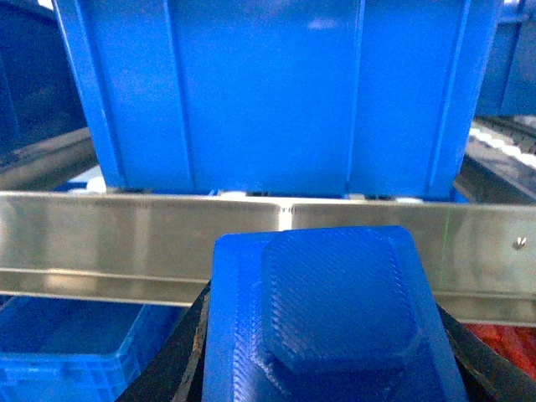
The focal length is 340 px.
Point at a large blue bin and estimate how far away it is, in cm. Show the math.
Location: (300, 96)
Endpoints: (82, 98), (476, 98)
Size in pixels = 476 − 82 = 394 px
Actual size ≈ 31.0 cm
Depth = focal length × actual size / size in pixels = 340 × 31.0 / 394 = 26.8 cm
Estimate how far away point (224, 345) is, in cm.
6.2
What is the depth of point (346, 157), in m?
0.28
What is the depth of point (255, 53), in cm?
24.7
